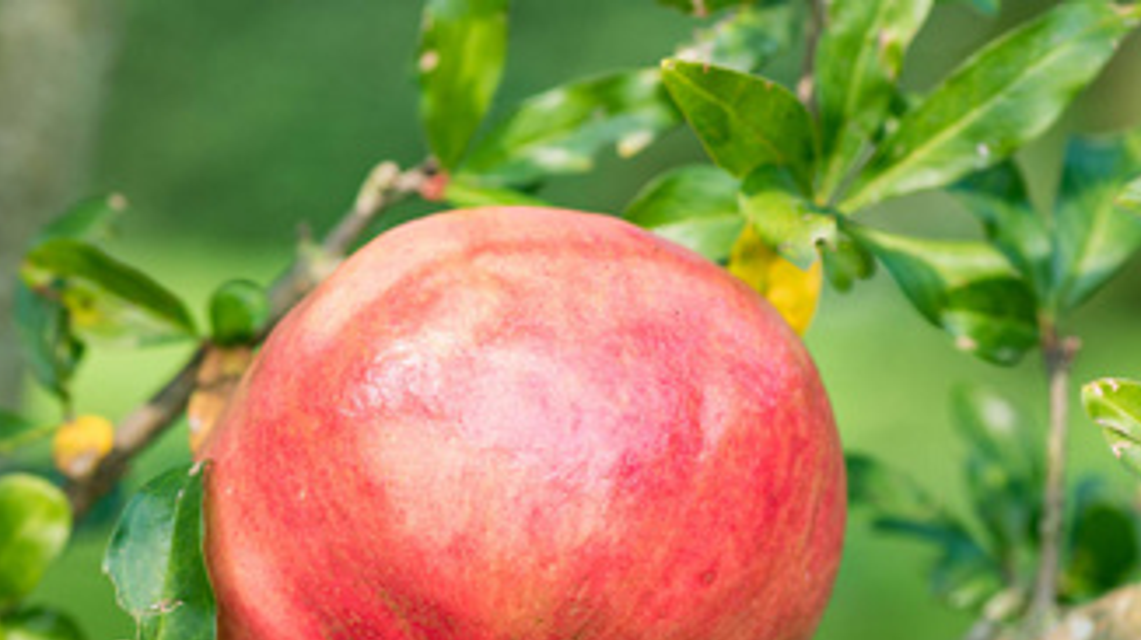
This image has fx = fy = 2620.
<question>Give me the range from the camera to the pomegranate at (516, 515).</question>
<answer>33.4 centimeters.</answer>
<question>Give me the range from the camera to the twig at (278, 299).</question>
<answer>42.6 centimeters.</answer>
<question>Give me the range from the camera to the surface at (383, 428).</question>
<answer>34.0 centimeters.</answer>
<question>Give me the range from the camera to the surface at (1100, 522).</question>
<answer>53.6 centimeters.</answer>
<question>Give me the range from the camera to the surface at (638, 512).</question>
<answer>33.5 centimeters.</answer>
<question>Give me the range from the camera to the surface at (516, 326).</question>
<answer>34.2 centimeters.</answer>
